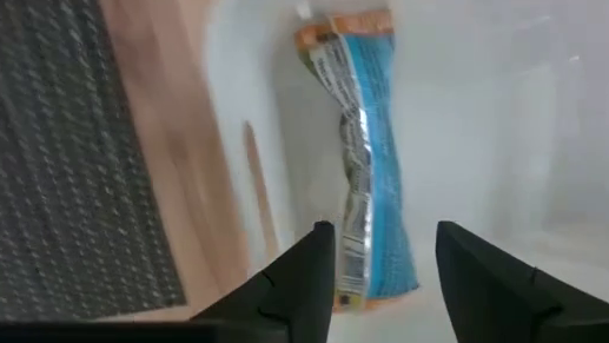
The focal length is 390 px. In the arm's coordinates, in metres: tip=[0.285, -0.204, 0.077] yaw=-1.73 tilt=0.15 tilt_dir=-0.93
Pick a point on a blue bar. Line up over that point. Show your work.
Blue bar: at (366, 167)
Spot straight below the gripper: (373, 194)
Offset right in the picture ≈ -0.003 m
Offset up in the picture ≈ 0.010 m
Picture right, in the arm's axes = (cos(yaw), sin(yaw)) = (cos(-1.73), sin(-1.73)) = (-0.159, -0.987)
Picture up, in the arm's axes = (-sin(yaw), cos(yaw)) = (0.987, -0.159)
Move = offset right * picture right + offset up * picture up = -0.003 * (-0.159, -0.987) + 0.010 * (0.987, -0.159) = (0.010, 0.001) m
Goal = tip + move = (0.285, -0.204) + (0.010, 0.001) = (0.295, -0.203) m
Distance to move = sqrt(0.010^2 + 0.001^2) = 0.010 m
Lined up before the move (within 0.02 m)? 0.010 < 0.02, so yes
